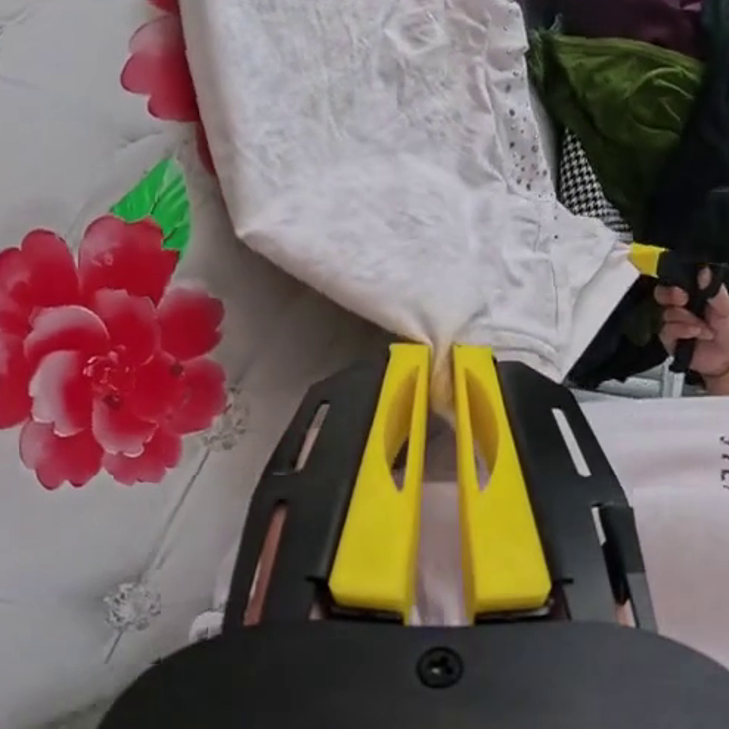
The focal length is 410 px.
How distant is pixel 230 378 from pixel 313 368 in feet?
0.192

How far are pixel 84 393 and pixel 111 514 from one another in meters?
0.065

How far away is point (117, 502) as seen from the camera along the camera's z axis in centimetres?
19.9

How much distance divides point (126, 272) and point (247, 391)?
9.7 centimetres

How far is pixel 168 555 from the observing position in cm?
21.8

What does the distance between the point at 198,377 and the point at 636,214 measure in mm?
655

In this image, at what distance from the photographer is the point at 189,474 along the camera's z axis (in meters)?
0.227

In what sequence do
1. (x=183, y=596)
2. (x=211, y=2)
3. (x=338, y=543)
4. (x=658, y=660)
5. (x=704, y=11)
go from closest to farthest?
(x=658, y=660), (x=338, y=543), (x=211, y=2), (x=183, y=596), (x=704, y=11)

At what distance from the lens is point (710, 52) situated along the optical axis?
0.351m

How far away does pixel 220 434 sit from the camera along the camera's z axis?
0.782 feet

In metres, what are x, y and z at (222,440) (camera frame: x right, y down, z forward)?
(-0.085, 0.044, 0.239)

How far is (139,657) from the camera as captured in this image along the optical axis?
0.661ft

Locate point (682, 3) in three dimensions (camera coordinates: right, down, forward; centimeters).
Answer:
(43.7, -53.9, 33.8)

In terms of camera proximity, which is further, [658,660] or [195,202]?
[195,202]

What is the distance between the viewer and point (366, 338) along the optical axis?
0.306 m

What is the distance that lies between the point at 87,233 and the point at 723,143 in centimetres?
75.8

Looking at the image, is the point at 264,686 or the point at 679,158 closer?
the point at 264,686

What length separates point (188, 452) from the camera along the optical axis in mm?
226

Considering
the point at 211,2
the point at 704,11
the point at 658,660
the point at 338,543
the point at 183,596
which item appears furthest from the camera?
the point at 704,11

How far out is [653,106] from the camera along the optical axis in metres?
0.418

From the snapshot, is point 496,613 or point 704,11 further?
point 704,11

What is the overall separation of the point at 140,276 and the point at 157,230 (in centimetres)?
2.5

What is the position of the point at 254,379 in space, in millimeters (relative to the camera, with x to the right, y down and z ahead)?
(-67, 9, 250)
